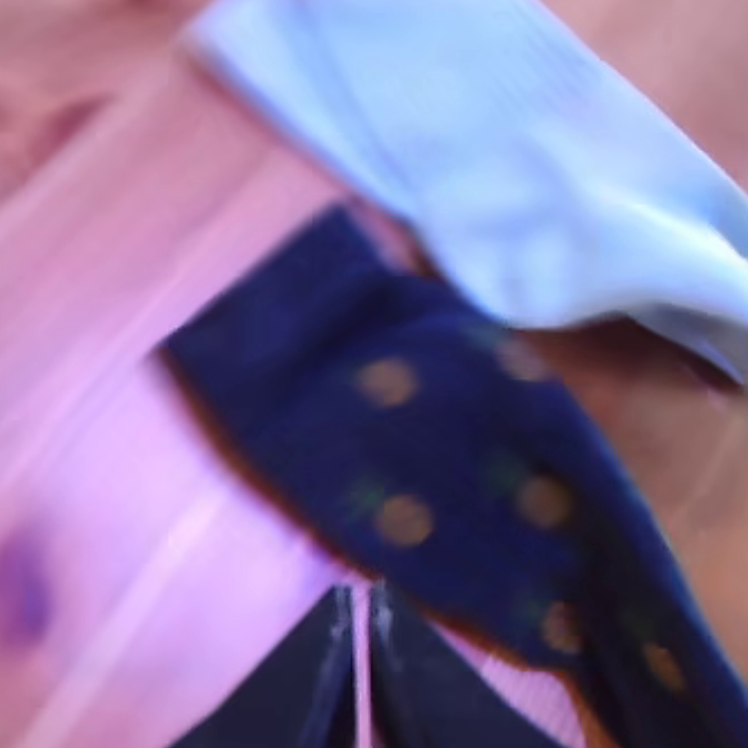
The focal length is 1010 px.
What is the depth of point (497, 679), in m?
0.287
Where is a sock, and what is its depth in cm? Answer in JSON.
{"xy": [385, 34], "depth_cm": 32.5}
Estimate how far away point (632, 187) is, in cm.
29.1
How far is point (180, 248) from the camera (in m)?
0.298
